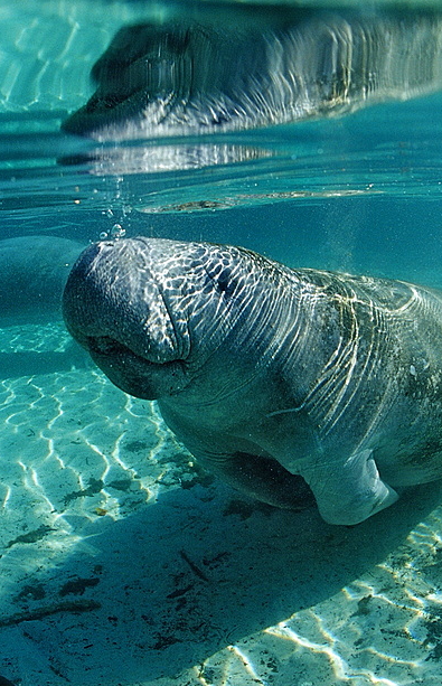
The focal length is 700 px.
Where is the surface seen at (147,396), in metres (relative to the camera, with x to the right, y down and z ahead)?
(-0.36, 0.26, 3.46)

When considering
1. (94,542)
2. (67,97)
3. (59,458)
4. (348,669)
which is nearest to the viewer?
(348,669)

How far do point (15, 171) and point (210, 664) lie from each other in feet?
38.5

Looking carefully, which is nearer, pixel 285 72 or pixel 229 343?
pixel 229 343

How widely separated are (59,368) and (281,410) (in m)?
7.64

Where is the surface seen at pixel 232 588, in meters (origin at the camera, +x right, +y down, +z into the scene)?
(0.08, 1.62, 4.84)

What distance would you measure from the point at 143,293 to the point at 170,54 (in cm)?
549

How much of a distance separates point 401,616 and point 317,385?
5.47ft

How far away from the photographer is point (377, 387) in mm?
4198

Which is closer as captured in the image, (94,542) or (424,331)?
(424,331)

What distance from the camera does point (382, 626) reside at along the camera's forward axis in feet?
14.6

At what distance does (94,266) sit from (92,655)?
99.1 inches

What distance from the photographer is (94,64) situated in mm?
8118

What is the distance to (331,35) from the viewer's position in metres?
7.54

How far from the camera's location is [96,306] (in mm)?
3096

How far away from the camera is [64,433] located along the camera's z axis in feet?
26.2

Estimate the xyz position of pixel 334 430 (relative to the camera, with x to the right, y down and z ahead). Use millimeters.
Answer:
(641, 489, 4023)

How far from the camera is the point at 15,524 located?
19.7ft

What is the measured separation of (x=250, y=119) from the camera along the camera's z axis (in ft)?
33.0

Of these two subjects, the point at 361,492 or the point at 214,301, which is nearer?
the point at 214,301

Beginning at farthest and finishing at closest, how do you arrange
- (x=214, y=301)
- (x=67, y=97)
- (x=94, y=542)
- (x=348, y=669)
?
(x=67, y=97) > (x=94, y=542) > (x=348, y=669) > (x=214, y=301)

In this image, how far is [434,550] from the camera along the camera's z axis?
5.09 m

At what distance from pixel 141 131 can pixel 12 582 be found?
708 cm
